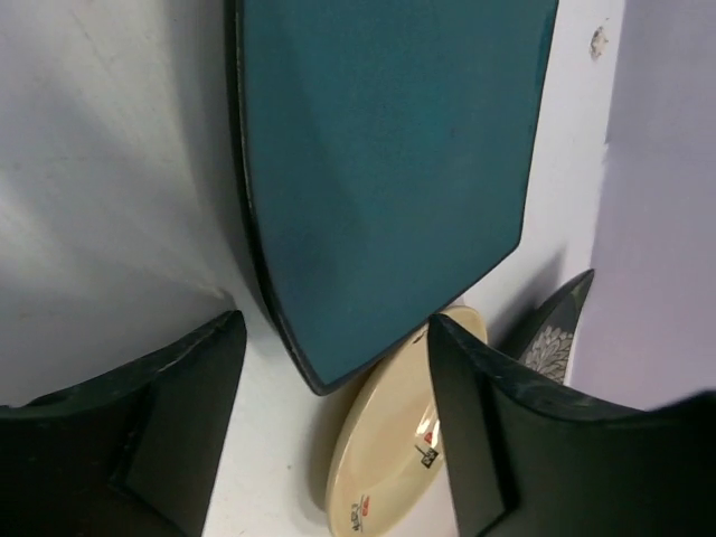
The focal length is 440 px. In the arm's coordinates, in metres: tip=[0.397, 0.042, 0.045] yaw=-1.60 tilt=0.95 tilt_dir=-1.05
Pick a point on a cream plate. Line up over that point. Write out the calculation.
Cream plate: at (386, 463)
Spot straight below the gripper: (315, 313)
Gap right in the image ≈ 0.068 m
Gap up in the image ≈ -0.143 m
Image right, in the arm's axes = (cos(yaw), sin(yaw)) = (cos(-1.60), sin(-1.60)) = (-0.029, -1.000)
Image up, in the arm's axes = (-sin(yaw), cos(yaw)) = (1.000, -0.029)
Move = gap right · image right + gap up · image up = 0.068 · (-0.029, -1.000) + (-0.143) · (1.000, -0.029) = (-0.145, -0.064) m
Target = tip + move = (0.397, 0.042) + (-0.145, -0.064) = (0.252, -0.022) m
Length of the move = √((-0.145)² + (-0.064)²) = 0.158 m
Lined up already (within 0.02 m)? 0.158 ≥ 0.02, so no
